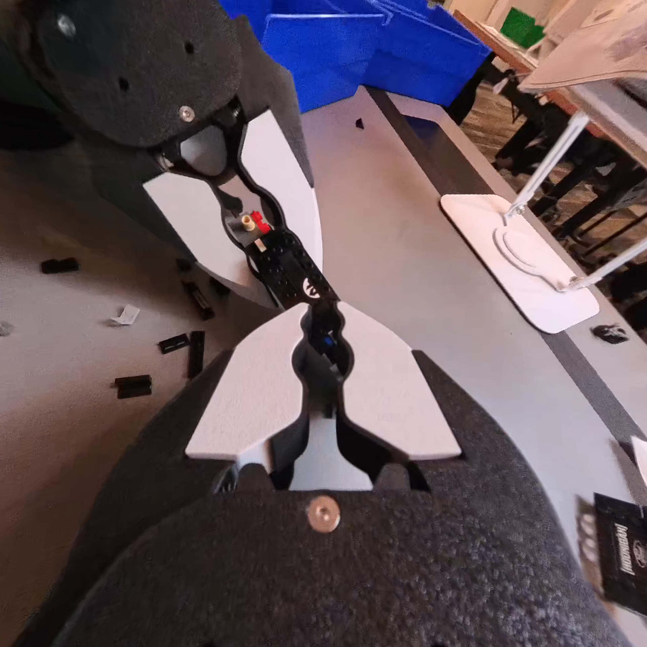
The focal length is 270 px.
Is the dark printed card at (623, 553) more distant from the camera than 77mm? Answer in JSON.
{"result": true}
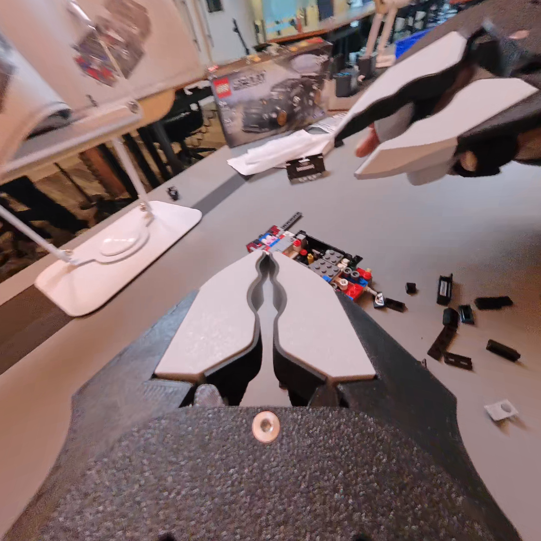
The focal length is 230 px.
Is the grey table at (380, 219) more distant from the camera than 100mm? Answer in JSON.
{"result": true}
